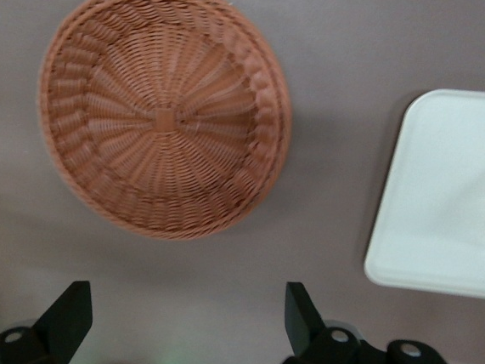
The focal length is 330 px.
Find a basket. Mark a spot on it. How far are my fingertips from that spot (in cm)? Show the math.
Where the fingertips would meet: at (191, 286), depth ≈ 16.3 cm
Basket: at (165, 105), depth ≈ 40.7 cm
Forward = object depth - fingertip depth = 40.7 - 16.3 = 24.4 cm
Right of the fingertips ≈ -5.0 cm
Down from the fingertips ≈ -14.4 cm
Straight-line distance = sqrt(forward^2 + right^2 + down^2) = sqrt(24.4^2 + (-5.0)^2 + (-14.4)^2) = 28.8 cm
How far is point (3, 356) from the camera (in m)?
0.094
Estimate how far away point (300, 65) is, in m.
0.381
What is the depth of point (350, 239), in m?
0.454
